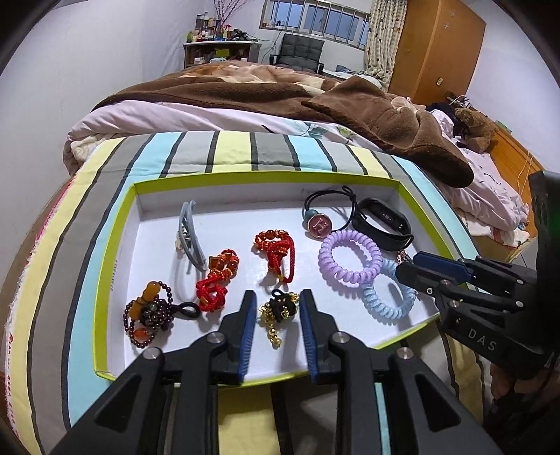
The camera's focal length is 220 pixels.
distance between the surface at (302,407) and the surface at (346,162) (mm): 284
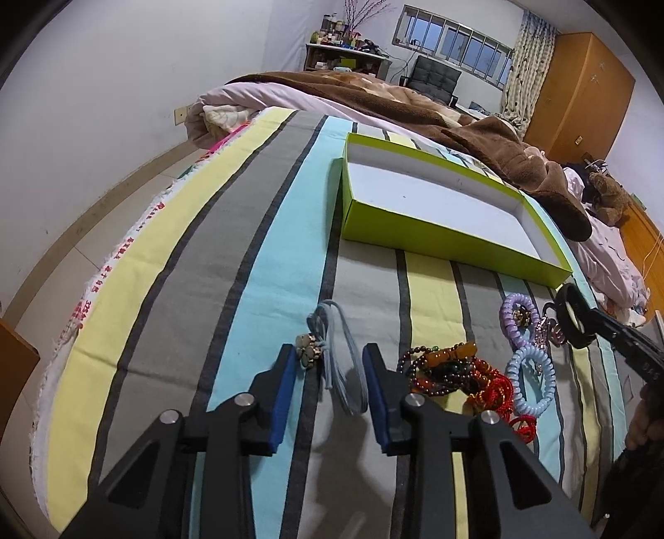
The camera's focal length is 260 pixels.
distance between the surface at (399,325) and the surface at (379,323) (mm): 13
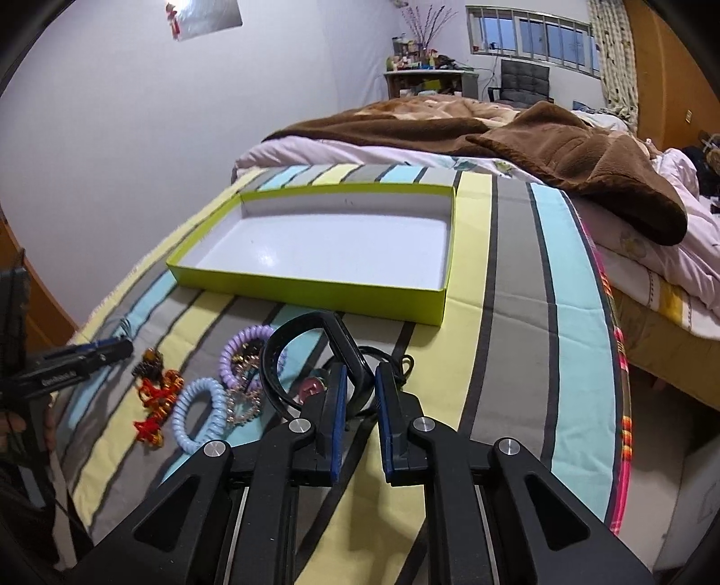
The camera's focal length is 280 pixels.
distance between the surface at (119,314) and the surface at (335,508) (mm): 334
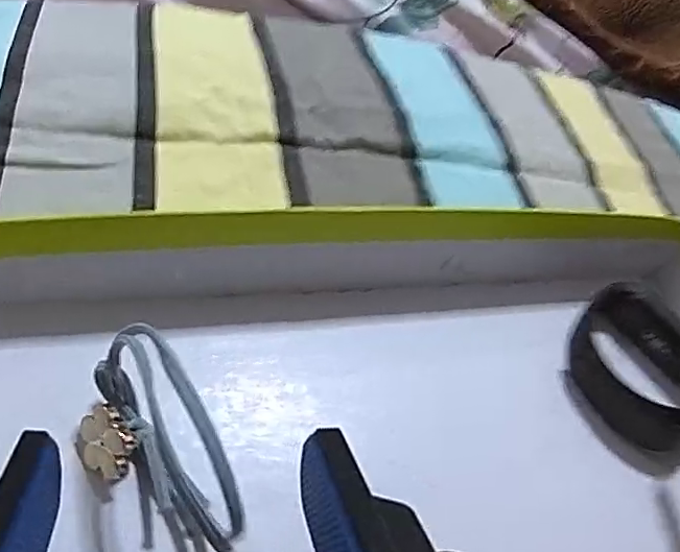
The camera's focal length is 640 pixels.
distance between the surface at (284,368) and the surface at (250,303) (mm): 22
